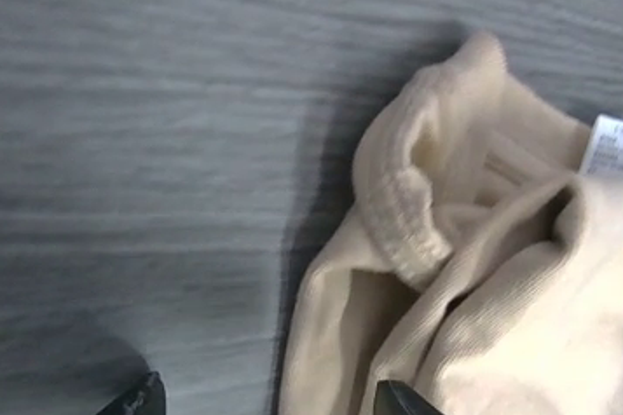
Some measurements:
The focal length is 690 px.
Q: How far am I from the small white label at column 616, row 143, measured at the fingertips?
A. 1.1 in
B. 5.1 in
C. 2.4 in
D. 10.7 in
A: B
